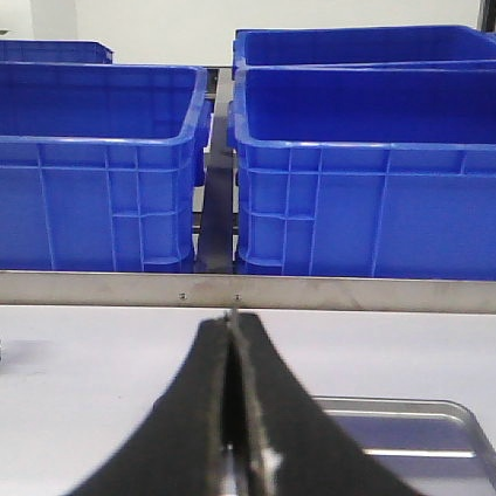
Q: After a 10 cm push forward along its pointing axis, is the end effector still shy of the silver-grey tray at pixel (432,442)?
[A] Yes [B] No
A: A
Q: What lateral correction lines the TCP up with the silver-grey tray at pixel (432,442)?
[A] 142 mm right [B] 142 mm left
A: A
